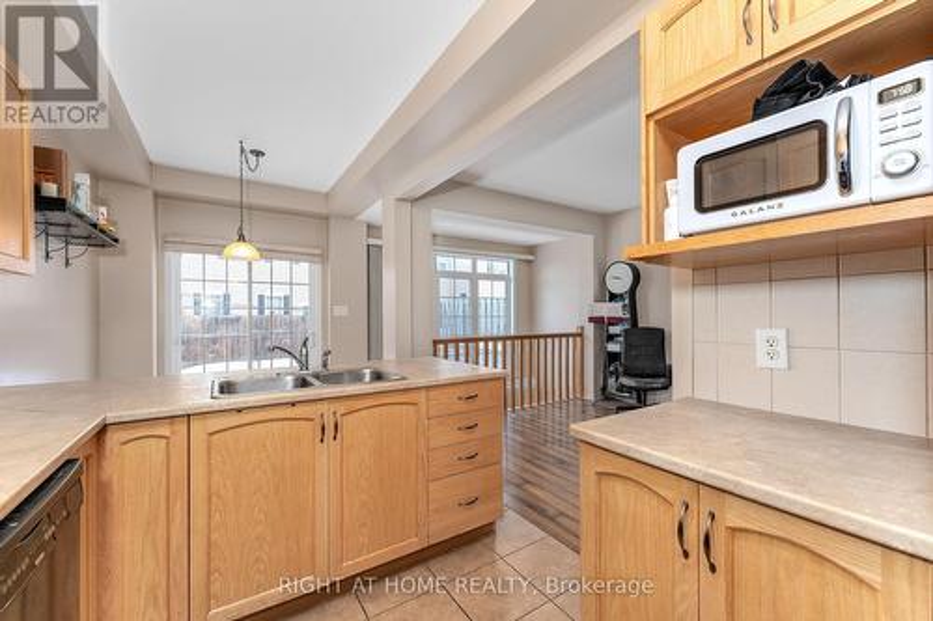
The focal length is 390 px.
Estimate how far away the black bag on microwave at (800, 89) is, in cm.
91.2
